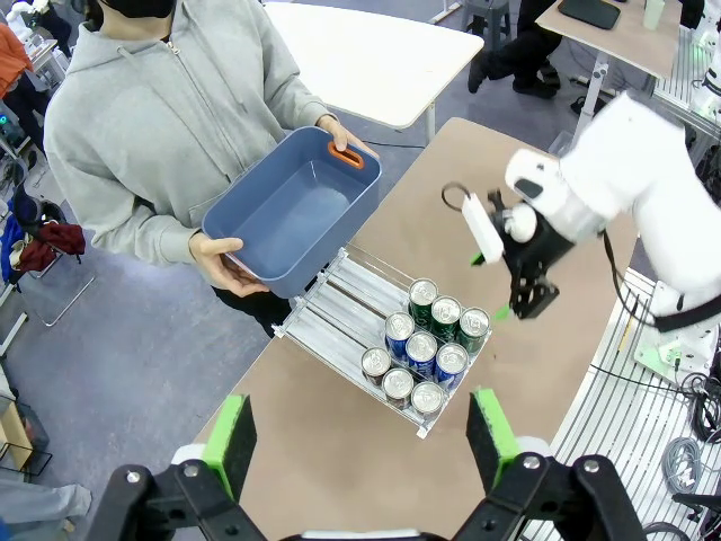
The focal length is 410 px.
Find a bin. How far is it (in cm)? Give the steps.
Position in the image: (288, 215)
Opposite edges: (241, 266), (343, 152)
Size in pixels = sqrt((343 - 241)^2 + (266 - 152)^2) = 153 px
Actual size: about 27.3 cm
Depth = focal length * actual size / size in pixels = 410 * 27.3 / 153 = 73.2 cm
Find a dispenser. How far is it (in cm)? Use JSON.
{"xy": [338, 299], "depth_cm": 86.5}
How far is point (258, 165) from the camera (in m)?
0.688
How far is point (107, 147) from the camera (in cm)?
52.4
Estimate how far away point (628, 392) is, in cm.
79.6
